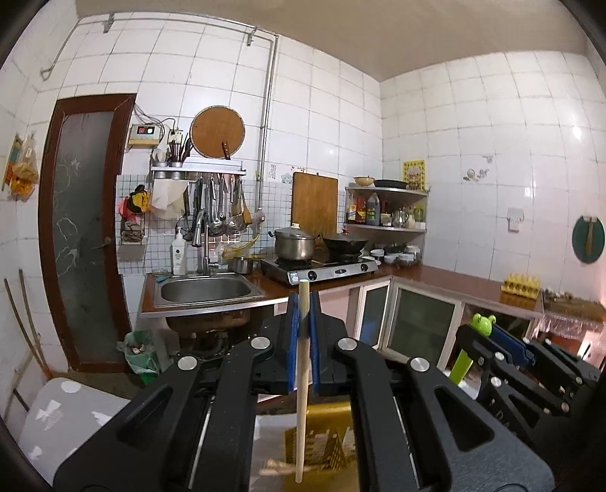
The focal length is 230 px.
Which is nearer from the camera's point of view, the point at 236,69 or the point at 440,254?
the point at 236,69

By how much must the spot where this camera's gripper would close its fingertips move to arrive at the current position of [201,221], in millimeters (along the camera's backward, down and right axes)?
(-969, -132, -509)

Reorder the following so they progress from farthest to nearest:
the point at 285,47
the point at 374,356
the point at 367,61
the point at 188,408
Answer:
the point at 367,61 > the point at 285,47 > the point at 374,356 > the point at 188,408

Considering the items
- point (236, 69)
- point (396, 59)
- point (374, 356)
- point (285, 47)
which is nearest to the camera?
point (374, 356)

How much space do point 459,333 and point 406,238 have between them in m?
2.079

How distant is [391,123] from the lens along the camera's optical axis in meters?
2.082

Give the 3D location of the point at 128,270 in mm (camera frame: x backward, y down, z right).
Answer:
(-1117, 180, -1047)

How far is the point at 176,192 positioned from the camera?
1.110m

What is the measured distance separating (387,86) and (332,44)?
0.829m

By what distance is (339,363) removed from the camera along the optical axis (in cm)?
6.9

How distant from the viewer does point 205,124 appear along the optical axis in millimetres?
1243

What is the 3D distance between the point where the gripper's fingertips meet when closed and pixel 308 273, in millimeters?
1099

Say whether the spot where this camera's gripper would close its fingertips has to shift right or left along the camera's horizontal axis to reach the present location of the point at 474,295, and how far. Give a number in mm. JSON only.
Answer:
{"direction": "right", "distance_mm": 994}

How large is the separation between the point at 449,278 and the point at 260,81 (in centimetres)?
198.4

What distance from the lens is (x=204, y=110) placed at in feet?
4.007

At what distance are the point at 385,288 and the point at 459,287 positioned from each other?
0.521 meters

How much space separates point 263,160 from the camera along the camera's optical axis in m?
1.508

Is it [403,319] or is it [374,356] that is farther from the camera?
[403,319]

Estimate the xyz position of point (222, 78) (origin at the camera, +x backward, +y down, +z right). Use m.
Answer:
(-1.251, -1.118, -0.554)

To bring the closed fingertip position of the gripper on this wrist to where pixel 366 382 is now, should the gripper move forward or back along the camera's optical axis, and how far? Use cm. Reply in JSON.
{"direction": "back", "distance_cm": 7.4}

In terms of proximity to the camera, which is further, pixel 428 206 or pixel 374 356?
pixel 428 206

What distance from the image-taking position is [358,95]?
1953mm

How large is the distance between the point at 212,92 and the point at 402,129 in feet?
5.735

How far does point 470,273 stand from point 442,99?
5.071 feet

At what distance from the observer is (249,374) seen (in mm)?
59

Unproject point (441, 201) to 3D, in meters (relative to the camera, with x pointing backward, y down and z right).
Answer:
(-1.719, -0.335, 1.174)

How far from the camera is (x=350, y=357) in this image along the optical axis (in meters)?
0.068
